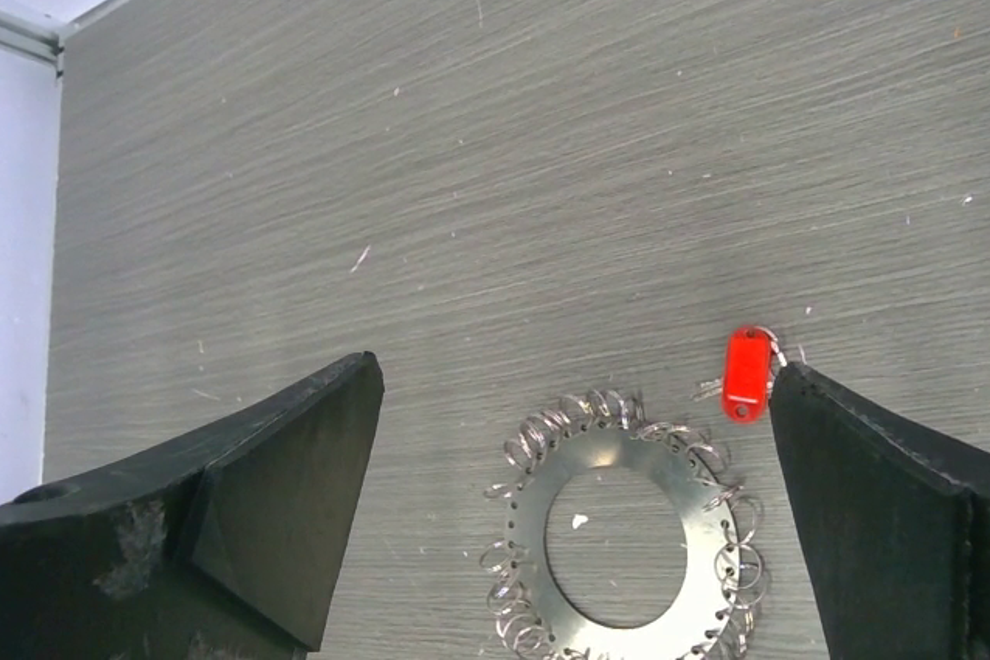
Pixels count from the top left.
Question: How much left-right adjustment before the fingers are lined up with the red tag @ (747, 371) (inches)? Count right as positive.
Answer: 3.3

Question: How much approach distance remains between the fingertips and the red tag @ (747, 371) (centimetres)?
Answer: 10.5

